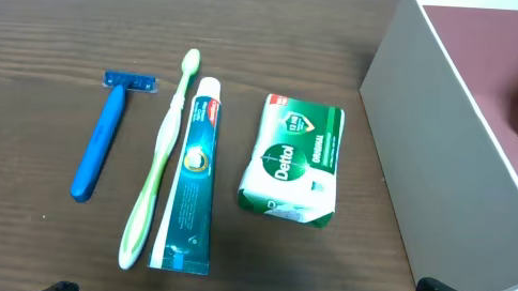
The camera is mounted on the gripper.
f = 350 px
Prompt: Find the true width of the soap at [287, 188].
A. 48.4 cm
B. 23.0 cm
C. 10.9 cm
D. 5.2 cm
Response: D

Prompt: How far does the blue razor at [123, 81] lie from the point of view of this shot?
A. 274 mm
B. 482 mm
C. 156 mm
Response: A

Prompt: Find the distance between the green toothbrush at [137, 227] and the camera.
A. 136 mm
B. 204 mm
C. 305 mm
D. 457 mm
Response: B

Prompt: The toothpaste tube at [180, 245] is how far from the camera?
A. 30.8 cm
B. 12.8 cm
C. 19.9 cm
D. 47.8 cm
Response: C

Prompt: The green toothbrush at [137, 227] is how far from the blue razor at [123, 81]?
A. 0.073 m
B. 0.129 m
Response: B

